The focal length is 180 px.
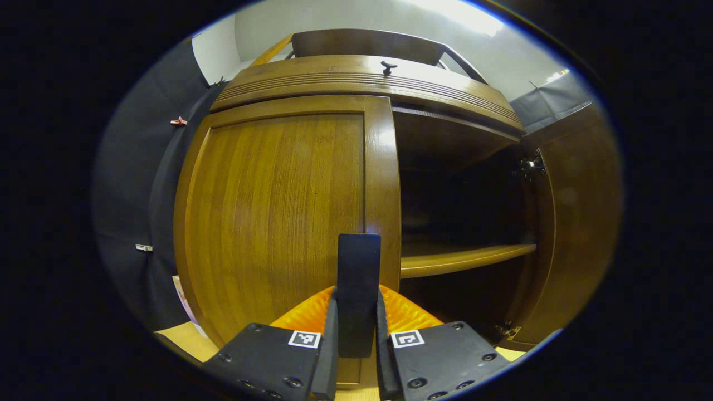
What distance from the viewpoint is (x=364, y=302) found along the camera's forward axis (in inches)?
4.32

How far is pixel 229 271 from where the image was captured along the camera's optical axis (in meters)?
0.147

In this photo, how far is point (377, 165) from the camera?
0.573 ft

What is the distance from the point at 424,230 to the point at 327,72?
20.73 inches

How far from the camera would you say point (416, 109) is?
207 millimetres

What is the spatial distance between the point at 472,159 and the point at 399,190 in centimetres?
32.1

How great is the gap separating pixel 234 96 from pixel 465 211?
23.45 inches

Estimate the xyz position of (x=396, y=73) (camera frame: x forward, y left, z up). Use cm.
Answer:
(20.7, -6.6, 23.6)

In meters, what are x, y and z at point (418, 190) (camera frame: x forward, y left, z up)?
(0.530, -0.197, 0.045)

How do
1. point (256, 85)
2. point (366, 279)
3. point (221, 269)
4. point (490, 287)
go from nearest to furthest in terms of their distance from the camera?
point (366, 279) → point (221, 269) → point (256, 85) → point (490, 287)

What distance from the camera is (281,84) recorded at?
19.2 centimetres

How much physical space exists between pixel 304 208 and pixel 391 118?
152 millimetres

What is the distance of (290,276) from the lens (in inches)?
6.01

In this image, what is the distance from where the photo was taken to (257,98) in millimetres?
183

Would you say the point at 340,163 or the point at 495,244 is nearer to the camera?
the point at 340,163

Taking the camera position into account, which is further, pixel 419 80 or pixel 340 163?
pixel 419 80

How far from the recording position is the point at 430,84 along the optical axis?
8.05 inches

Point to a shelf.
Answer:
(462, 257)
